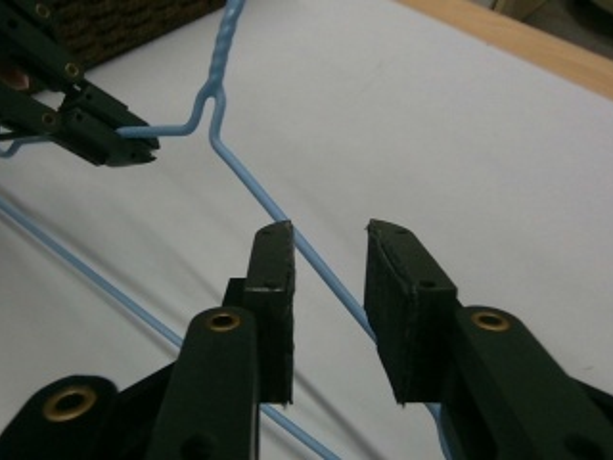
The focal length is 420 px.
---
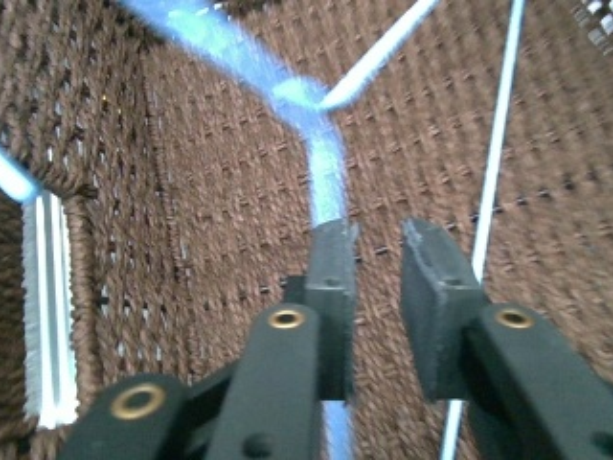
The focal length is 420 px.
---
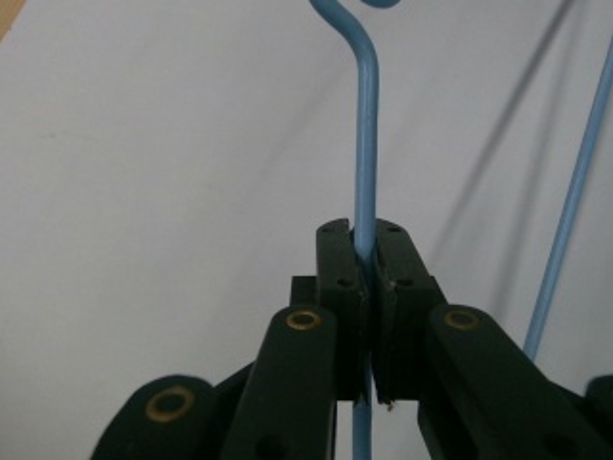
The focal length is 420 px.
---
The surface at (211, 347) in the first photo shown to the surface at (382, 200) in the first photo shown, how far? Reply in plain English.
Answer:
Close to 21.6cm.
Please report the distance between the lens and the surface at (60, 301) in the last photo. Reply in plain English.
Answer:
The depth is 22.0cm.
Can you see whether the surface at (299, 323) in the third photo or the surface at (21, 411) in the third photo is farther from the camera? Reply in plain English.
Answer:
The surface at (21, 411) in the third photo.
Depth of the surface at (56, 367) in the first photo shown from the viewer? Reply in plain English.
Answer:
That's 20.1cm.
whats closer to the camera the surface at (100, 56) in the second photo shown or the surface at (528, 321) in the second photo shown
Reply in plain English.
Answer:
The surface at (528, 321) in the second photo shown sits closer.
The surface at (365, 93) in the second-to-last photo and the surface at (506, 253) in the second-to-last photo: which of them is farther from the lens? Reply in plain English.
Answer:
The surface at (365, 93) in the second-to-last photo lies farther out.
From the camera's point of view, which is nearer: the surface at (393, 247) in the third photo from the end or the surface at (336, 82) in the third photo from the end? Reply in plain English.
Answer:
The surface at (393, 247) in the third photo from the end.
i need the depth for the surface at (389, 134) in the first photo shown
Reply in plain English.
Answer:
The depth is 30.2cm.
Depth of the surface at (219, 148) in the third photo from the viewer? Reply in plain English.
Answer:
It's about 20.8cm away.
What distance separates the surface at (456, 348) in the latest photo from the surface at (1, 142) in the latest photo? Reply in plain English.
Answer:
~30.5cm
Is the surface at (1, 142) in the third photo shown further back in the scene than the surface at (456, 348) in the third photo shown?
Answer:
Yes
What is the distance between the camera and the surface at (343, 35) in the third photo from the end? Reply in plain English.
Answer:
Close to 37.5cm.
